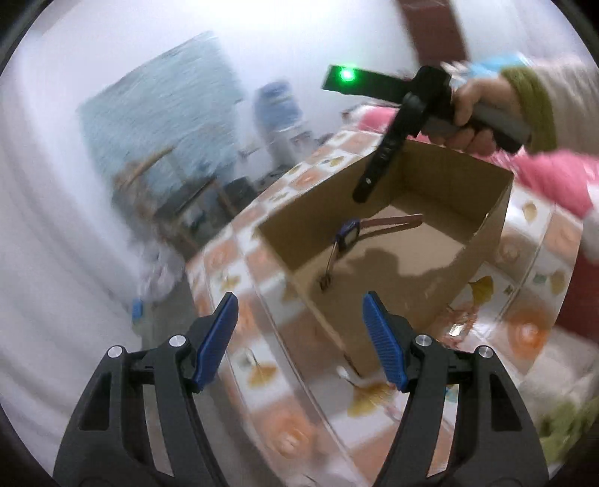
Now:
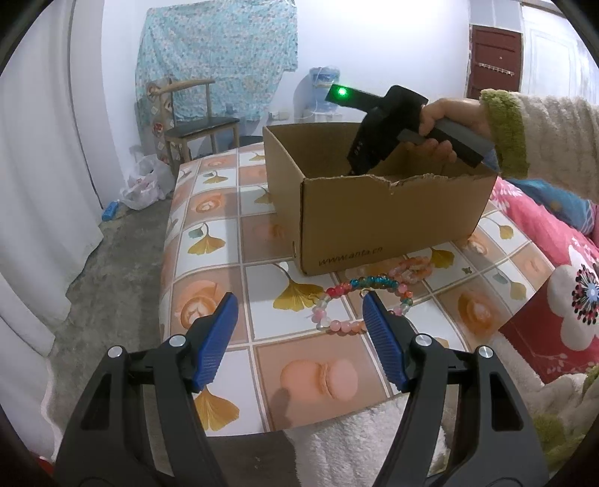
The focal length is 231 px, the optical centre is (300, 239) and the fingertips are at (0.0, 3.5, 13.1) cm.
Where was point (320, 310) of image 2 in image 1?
[390, 406]
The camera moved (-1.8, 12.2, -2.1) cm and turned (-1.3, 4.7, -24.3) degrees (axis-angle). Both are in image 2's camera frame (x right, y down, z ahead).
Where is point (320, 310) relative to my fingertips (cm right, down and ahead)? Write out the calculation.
Same point in image 1: (390, 406)
Lens distortion: too large to triangulate
Depth by eye ≈ 21.2 cm
Right of the camera ≈ 1.8 cm
Down from the camera ≈ 6.7 cm
From the fingertips = (right, down, depth) - fingertips = (1.8, 6.7, 21.2) - (0.0, 3.5, 13.1) = (1.8, 3.2, 8.1) cm
Between the fingers? no
